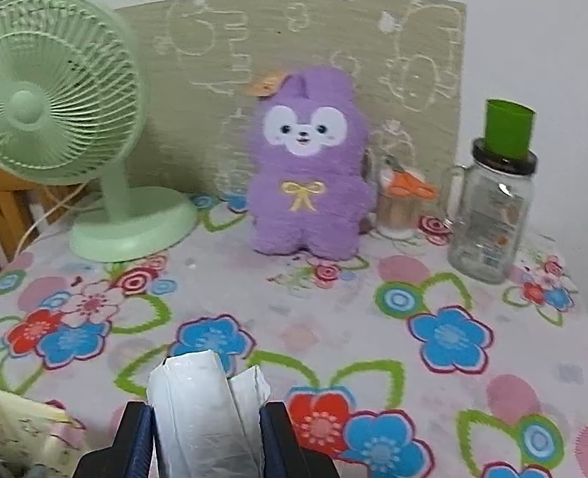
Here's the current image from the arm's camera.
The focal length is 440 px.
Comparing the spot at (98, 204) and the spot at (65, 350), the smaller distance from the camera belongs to the spot at (65, 350).
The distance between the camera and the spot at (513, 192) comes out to 16 inches.
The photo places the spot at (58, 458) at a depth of 7 inches.
